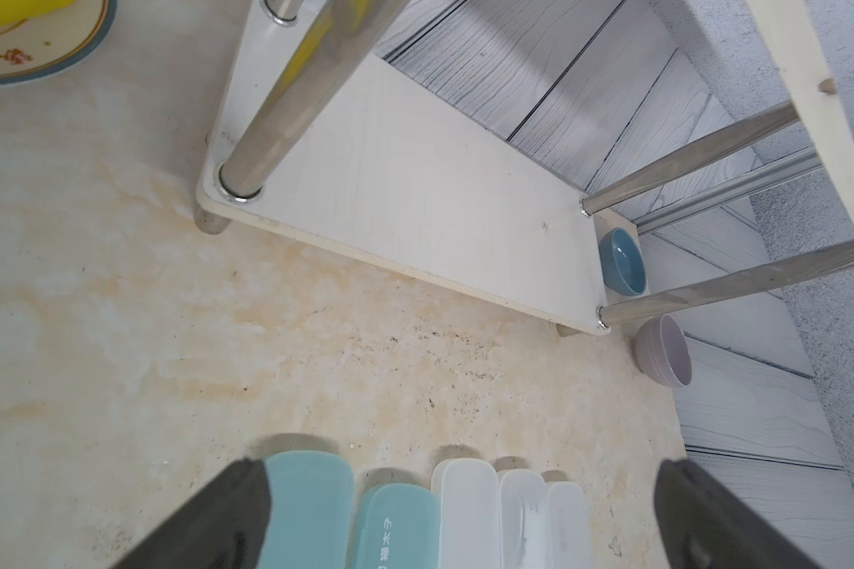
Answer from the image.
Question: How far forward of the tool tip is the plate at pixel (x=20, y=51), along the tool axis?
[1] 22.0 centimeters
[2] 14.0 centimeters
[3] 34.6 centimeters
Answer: [1]

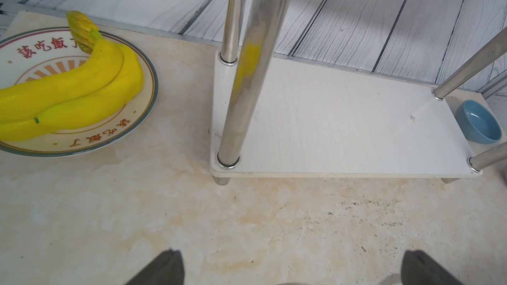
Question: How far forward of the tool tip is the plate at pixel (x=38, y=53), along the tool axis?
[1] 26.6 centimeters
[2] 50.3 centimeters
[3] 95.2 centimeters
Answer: [1]

